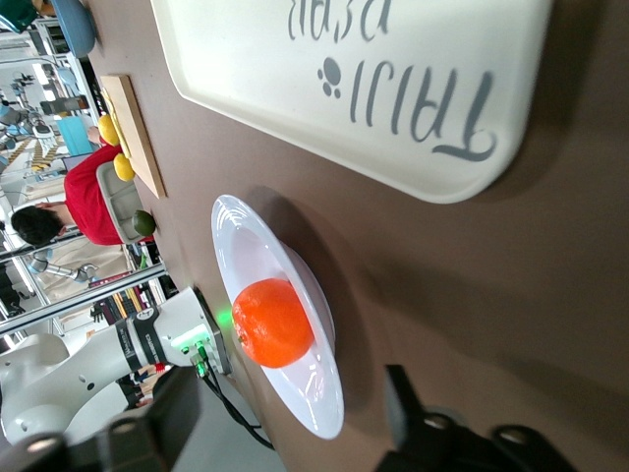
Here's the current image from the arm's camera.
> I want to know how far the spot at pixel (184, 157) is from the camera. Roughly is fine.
I'd say 53 centimeters.
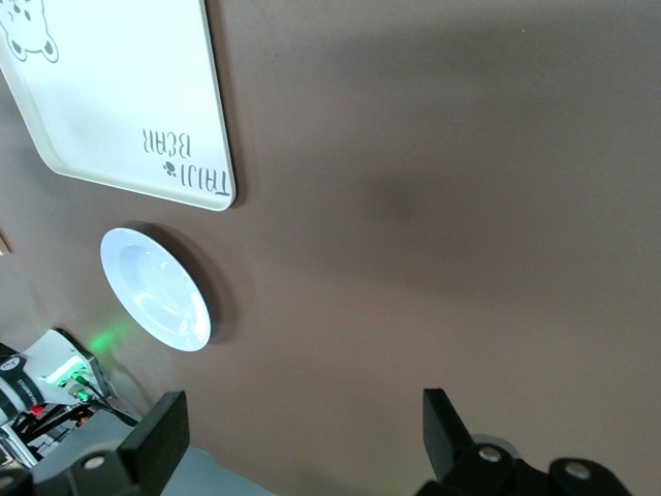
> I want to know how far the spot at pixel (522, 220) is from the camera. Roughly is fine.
I'd say 32 centimeters.
